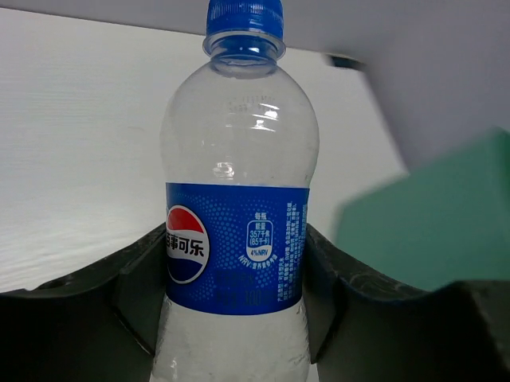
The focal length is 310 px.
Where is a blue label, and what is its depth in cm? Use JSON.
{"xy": [236, 236], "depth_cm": 10.0}
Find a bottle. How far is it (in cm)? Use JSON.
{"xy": [240, 131], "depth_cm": 10.0}
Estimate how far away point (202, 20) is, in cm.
51.6
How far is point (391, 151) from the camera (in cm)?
76.4
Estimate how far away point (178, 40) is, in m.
0.51
